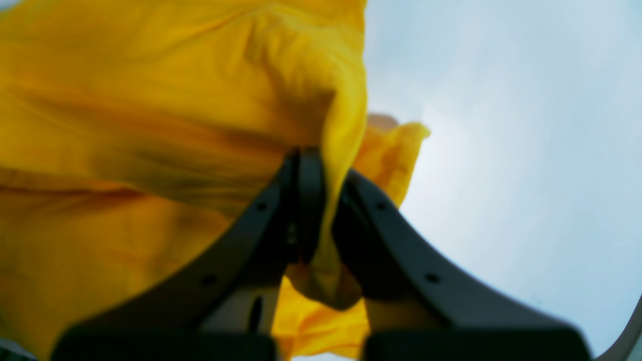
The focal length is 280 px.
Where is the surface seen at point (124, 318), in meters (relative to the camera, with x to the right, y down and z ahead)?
(-0.035, 0.024, 0.048)

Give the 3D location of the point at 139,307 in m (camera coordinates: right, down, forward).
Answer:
(-0.034, 0.023, 0.050)

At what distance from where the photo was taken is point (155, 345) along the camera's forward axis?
0.128 ft

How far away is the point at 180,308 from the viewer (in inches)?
1.99

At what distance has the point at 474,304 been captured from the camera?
52 mm

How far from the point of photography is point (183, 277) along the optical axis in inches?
2.31

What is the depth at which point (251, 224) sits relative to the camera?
0.08 m

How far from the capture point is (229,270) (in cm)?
6.1

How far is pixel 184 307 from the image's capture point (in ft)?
0.17

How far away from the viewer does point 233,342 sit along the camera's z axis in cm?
3.9

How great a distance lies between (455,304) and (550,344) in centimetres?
1.5

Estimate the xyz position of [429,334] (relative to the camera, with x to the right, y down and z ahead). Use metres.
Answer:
(0.015, 0.022, 0.039)

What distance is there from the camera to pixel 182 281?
58 mm
